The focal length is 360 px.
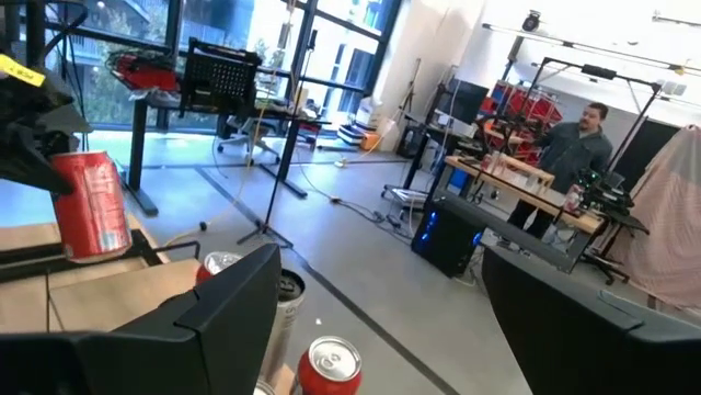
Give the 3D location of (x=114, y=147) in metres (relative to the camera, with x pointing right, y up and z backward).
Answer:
(-2.097, 0.425, -3.028)

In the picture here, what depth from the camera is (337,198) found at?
148.21 inches

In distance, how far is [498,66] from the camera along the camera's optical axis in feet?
18.082

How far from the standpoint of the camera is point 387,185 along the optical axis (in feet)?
13.677

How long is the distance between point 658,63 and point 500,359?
4.344 m

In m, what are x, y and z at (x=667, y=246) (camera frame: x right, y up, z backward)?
(3.343, -0.533, -3.778)

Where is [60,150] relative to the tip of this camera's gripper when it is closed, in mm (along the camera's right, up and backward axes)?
(-372, 74, -317)

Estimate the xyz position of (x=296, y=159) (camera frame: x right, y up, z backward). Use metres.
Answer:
(-0.763, 0.466, -4.437)

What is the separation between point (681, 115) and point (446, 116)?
106.84 inches

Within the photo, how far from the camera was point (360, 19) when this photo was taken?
16.898 feet

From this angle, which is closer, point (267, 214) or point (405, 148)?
point (267, 214)

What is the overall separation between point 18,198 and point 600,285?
198.65 inches

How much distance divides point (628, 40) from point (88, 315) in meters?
6.044

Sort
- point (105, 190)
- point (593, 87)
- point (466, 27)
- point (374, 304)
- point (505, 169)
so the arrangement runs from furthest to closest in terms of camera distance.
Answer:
point (466, 27) → point (593, 87) → point (505, 169) → point (374, 304) → point (105, 190)

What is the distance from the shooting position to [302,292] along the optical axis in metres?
0.377

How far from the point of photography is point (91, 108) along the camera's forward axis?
3.225 m

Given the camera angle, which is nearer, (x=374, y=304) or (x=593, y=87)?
(x=374, y=304)

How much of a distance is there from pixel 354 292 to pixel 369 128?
4104 mm

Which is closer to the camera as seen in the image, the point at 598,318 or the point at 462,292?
the point at 598,318

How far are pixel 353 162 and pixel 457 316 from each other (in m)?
3.035

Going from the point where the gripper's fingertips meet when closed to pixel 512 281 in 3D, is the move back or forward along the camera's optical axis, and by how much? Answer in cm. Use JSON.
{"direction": "back", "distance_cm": 1.9}

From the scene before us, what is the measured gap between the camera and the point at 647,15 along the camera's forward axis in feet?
14.512

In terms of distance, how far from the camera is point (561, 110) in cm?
379.2

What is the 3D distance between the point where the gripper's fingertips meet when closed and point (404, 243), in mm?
3248

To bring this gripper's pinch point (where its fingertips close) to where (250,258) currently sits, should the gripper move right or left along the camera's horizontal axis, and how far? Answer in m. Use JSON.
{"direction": "left", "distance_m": 0.039}

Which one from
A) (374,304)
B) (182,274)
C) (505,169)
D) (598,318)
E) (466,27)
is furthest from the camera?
(466,27)

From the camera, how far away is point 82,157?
381 mm
